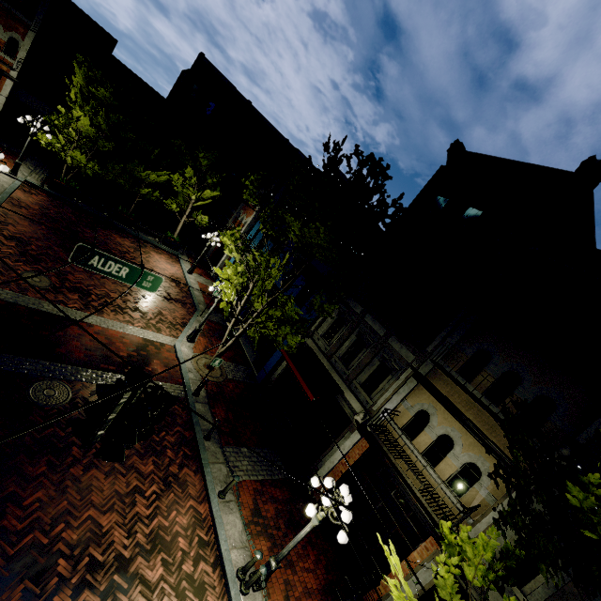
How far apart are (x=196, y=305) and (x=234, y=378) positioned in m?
6.13

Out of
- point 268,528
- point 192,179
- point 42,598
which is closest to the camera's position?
point 42,598

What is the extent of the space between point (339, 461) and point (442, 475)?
3633mm

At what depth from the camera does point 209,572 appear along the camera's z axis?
7.32 metres

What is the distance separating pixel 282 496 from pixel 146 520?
4.69m

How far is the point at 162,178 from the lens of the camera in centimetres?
2120

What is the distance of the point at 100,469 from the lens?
25.1 feet

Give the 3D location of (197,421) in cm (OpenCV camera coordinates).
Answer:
(-371, 435, 1084)

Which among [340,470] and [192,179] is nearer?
[340,470]

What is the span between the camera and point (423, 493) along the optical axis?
948 centimetres

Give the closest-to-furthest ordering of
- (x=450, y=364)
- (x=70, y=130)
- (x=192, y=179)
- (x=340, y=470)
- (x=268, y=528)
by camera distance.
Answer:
(x=268, y=528) < (x=450, y=364) < (x=340, y=470) < (x=70, y=130) < (x=192, y=179)

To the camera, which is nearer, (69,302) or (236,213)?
(69,302)

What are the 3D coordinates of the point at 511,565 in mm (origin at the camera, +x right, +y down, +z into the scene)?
(3987, 5018, 5684)

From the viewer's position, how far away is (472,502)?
338 inches

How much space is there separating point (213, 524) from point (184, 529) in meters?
0.84

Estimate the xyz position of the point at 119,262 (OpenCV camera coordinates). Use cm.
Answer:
(-380, -80, 631)

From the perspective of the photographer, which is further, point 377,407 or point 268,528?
point 377,407

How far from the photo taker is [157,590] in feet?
21.0

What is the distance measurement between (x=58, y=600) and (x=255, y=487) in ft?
18.3

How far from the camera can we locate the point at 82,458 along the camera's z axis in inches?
298

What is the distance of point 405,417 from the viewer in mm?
10672

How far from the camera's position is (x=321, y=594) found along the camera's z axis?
8.53 meters

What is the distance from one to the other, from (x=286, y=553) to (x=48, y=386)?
7869 millimetres
